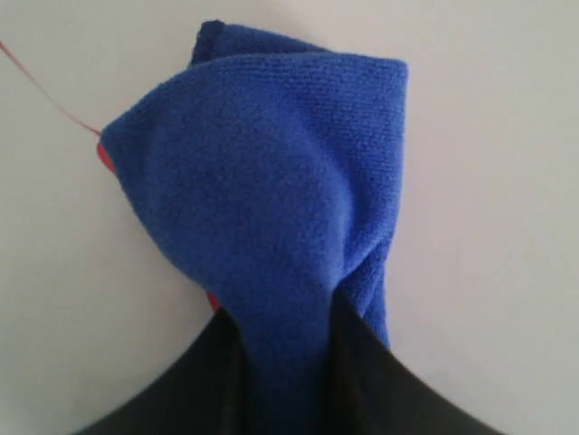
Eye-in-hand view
Question: How big is the depth gap between the point at (424, 24) and the bunched cloth @ (272, 208)?
1: 4.7 centimetres 2: 6.5 centimetres 3: 3.3 centimetres 4: 9.1 centimetres
Answer: 2

Question: Which is at less depth: the point at (33, 181) or the point at (389, 166)?
1: the point at (33, 181) 2: the point at (389, 166)
Answer: 2

Question: At what distance from the camera does the point at (28, 92) appear?
1: 14.6 centimetres 2: 28.6 centimetres 3: 7.5 centimetres 4: 55.8 centimetres
Answer: 1

Question: How far back from the lens is the point at (97, 341)?
1: 13.3 centimetres 2: 28.8 centimetres
Answer: 1

Question: Give me the depth of the point at (333, 101).
1: 19.0 centimetres 2: 10.0 centimetres
Answer: 2

Question: Determine whether the point at (404, 173) is positioned at a distance of less than 30 centimetres from the camera.
1: Yes 2: No
Answer: 1

Question: How much distance lies between the point at (333, 101) and the bunched cloth @ (272, 208), point to point?
1: 6.1 centimetres 2: 2.8 centimetres
Answer: 2

Question: Taking depth into account, what's the distance between the point at (424, 24) and the point at (389, 166)?
1: 23.9 centimetres 2: 7.6 centimetres 3: 13.5 centimetres 4: 42.4 centimetres
Answer: 2

